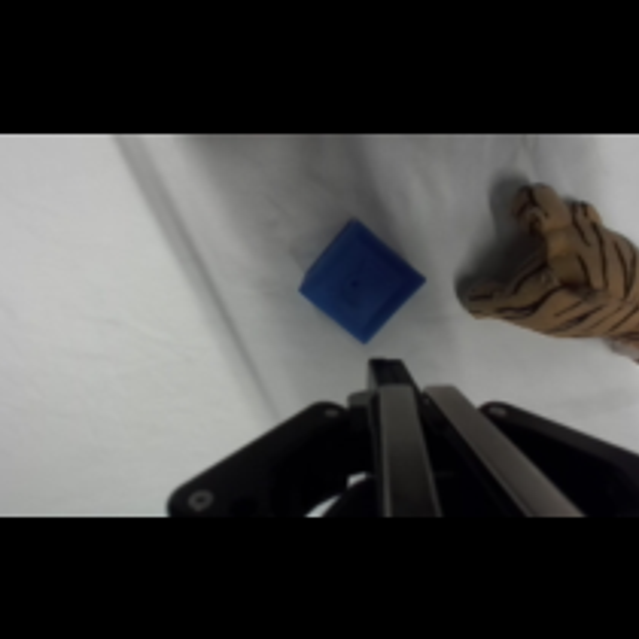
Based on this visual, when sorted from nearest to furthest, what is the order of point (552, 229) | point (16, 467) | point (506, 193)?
point (552, 229) → point (506, 193) → point (16, 467)

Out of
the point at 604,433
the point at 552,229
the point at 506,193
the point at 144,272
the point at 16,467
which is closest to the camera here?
the point at 552,229

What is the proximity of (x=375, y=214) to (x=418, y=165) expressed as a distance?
4.1 cm

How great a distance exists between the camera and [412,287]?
0.738 ft

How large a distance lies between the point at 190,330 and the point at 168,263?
54 mm

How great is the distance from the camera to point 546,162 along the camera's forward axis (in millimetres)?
249

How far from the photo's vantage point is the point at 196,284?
27.9cm

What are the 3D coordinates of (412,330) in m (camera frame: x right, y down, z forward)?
(0.071, 0.008, 0.283)

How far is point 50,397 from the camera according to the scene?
31.1 cm

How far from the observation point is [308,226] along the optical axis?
265 mm

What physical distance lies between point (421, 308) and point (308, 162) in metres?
0.13

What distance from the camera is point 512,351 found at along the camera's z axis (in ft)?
0.94

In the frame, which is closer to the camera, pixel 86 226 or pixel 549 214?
pixel 549 214

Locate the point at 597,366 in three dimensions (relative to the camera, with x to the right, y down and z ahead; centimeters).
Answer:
(21.5, 3.7, 28.7)

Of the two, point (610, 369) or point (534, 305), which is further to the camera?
point (610, 369)

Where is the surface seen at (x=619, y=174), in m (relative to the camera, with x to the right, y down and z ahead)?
(0.198, -0.096, 0.249)

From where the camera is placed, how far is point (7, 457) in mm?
331

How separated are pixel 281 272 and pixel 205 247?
0.06 metres

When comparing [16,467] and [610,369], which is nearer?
[610,369]

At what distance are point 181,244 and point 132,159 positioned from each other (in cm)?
6.4

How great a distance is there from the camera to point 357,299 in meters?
0.23

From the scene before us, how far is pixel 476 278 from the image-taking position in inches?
10.68

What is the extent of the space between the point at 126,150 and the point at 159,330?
0.427 ft
